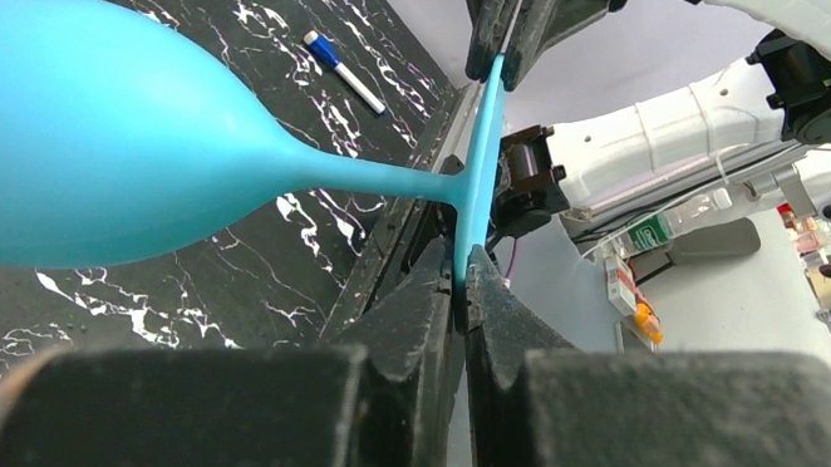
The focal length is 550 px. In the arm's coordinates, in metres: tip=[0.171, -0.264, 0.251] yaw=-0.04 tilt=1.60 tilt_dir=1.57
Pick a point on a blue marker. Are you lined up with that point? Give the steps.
Blue marker: at (318, 44)
Spot straight below the gripper: (73, 430)
Error right in the image ≈ 0.048 m
Error up in the image ≈ 0.371 m
Image right, in the arm's axes = (cos(yaw), sin(yaw)) = (cos(-0.04), sin(-0.04)) = (0.999, -0.040)
Image up, in the arm's axes = (-sin(yaw), cos(yaw)) = (0.040, 0.999)
Move = error right × image right + error up × image up = 0.048 × (0.999, -0.040) + 0.371 × (0.040, 0.999) = (0.063, 0.369) m
Target = tip + move = (0.171, -0.264) + (0.063, 0.369) = (0.234, 0.105) m
Length of the move = √(0.063² + 0.369²) = 0.374 m
Lined up (within 0.02 m)? 0.374 ≥ 0.02, so no
